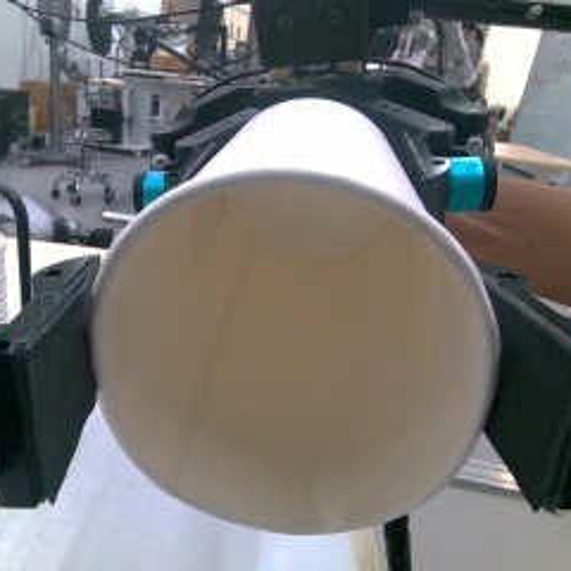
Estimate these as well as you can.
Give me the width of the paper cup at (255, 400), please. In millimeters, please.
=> About 67 millimeters.
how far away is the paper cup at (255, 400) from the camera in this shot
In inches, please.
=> Around 4.6 inches.
